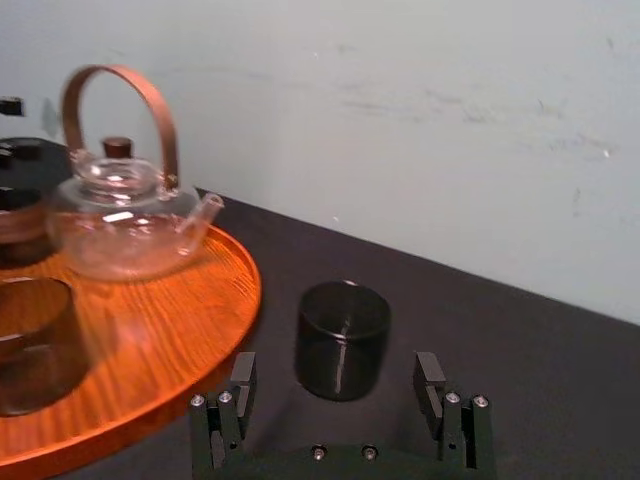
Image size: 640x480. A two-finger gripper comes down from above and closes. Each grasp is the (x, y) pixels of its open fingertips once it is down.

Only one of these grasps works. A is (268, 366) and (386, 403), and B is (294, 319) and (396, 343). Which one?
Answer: B

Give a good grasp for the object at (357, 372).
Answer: [[282, 329], [400, 348]]

